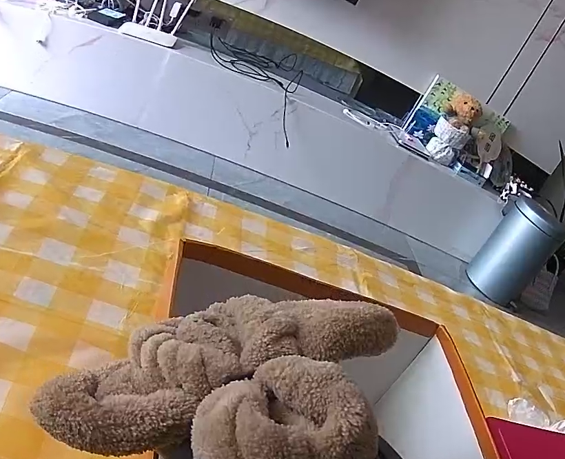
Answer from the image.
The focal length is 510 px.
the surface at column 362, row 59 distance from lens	187.0 cm.
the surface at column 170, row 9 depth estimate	168.4 cm.
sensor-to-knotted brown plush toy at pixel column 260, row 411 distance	11.9 cm.
